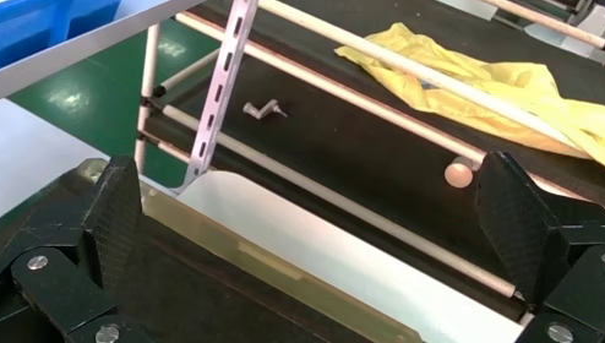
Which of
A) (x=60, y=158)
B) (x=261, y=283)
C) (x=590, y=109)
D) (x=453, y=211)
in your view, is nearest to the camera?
(x=261, y=283)

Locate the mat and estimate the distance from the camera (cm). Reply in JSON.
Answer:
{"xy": [246, 335], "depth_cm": 53.3}

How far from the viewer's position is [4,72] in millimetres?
303

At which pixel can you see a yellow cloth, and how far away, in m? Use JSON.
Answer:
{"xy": [540, 101], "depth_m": 1.026}

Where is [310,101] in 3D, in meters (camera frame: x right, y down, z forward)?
(0.022, -0.219, 1.645)

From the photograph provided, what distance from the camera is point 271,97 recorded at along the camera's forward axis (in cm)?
158.8

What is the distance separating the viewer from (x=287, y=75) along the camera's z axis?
1717mm

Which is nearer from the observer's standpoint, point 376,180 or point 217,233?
point 217,233

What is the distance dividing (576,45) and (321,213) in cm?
107.0

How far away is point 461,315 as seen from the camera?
27.34 inches

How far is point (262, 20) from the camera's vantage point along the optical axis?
3.722 ft

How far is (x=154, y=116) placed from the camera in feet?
4.499

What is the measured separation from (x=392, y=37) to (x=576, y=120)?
1.432 ft

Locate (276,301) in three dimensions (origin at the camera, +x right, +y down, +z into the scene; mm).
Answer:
(-29, 137, 571)

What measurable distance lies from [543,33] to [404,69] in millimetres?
994

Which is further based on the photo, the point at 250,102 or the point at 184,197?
the point at 250,102

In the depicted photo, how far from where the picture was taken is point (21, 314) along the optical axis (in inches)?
3.95

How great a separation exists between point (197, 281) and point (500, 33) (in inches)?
49.40

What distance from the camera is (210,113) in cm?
71.3
